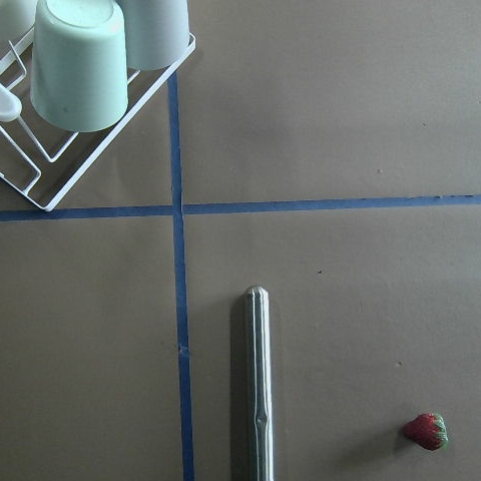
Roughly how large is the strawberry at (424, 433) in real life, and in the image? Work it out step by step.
True size ~ 3.0 cm
Endpoints: (413, 439), (444, 424)
Apparent size = sqrt((444 - 413)**2 + (439 - 424)**2) = 34 px
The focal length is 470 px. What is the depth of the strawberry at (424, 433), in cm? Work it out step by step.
Depth = focal length * true size / apparent size = 470 * 3.0 / 34 = 41.5 cm
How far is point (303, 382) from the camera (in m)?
0.436
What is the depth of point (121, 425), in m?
0.420
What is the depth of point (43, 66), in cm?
32.6
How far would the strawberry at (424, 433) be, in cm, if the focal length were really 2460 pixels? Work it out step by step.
Depth = focal length * true size / apparent size = 2460 * 3.0 / 34 = 217.1 cm
